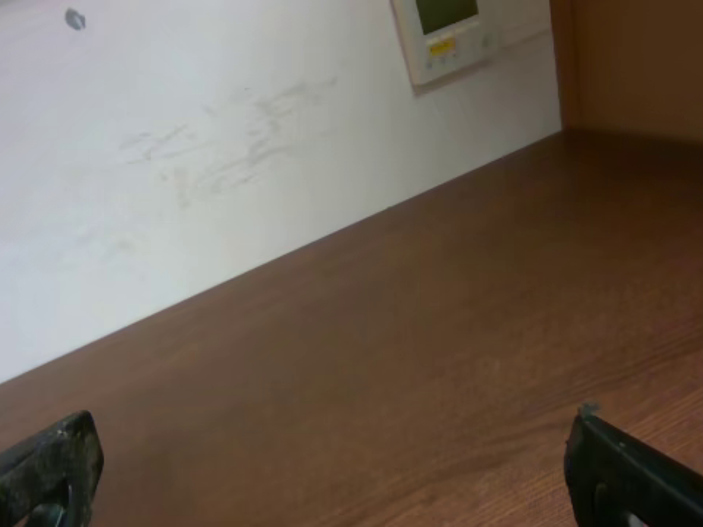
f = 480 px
Depth estimate for the spot at (365, 346), please. A rough figure will do. Answer in a sentence. The range from the camera to the spot at (365, 346) is 16 inches.
How much more distant from the viewpoint is the spot at (479, 255) than the spot at (66, 489)? A rough figure will do. Answer in a sentence. The distance from the camera to the spot at (479, 255) exceeds that to the spot at (66, 489) by 16 inches.
Estimate depth: the spot at (95, 410). A rough figure will do. Answer in a sentence. The z-distance from the camera to the spot at (95, 410) is 18 inches.
Pick the nearer of the spot at (683, 300) and the spot at (300, 286). Answer in a sentence. The spot at (683, 300) and the spot at (300, 286) differ in depth, and the closer of them is the spot at (683, 300).
So how far away from us is the spot at (476, 360) in this picture? A rough figure will do. Use a full sentence. The distance between the camera and the spot at (476, 360) comes out to 14 inches.
